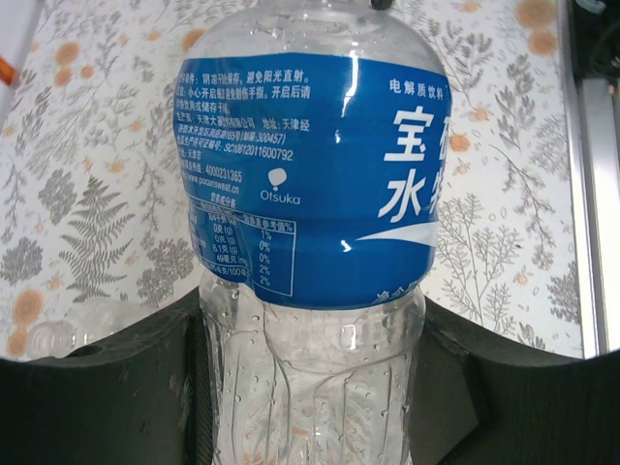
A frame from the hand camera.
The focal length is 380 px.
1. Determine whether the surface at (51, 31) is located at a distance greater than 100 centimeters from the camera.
No.
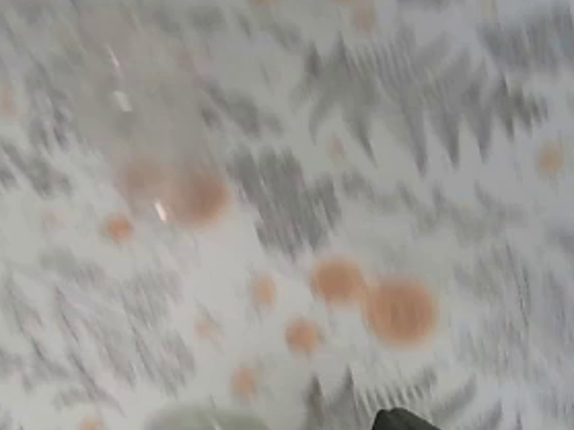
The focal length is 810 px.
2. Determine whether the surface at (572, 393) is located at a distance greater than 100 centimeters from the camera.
No.
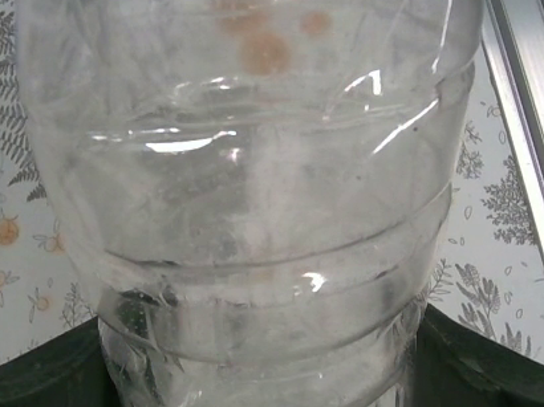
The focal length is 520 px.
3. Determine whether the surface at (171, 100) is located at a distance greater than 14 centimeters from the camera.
Yes.
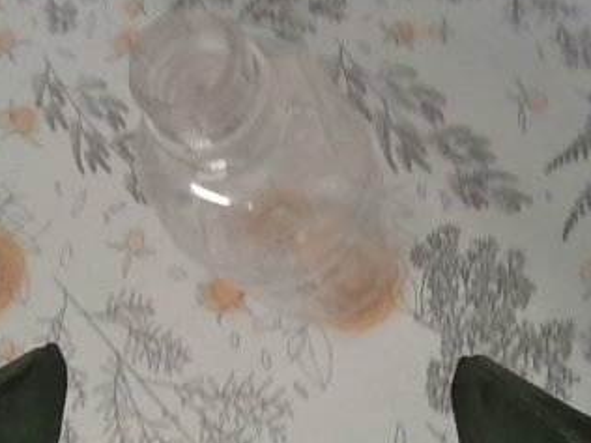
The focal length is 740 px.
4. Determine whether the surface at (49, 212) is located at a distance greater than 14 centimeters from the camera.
Yes.
